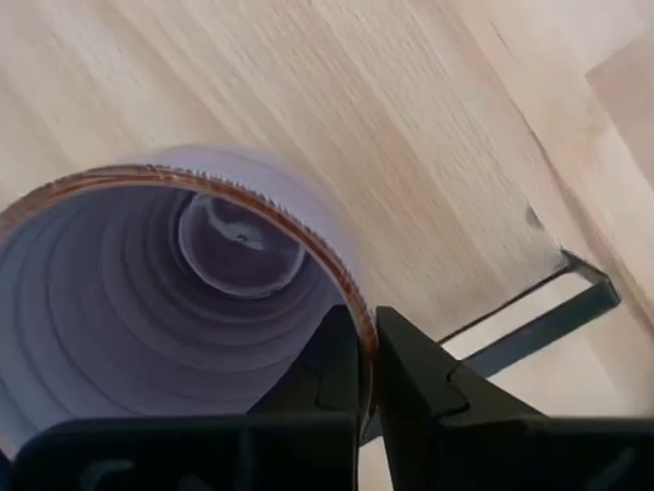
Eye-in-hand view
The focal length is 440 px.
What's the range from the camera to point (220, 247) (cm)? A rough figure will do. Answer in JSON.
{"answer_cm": 16}
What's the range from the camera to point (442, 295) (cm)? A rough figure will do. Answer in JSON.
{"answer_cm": 19}
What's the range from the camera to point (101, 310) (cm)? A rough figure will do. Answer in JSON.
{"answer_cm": 13}
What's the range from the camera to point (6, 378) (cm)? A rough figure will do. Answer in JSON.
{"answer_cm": 10}
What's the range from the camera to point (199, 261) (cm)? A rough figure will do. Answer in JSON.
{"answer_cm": 16}
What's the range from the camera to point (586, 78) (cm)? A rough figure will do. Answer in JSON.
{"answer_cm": 30}
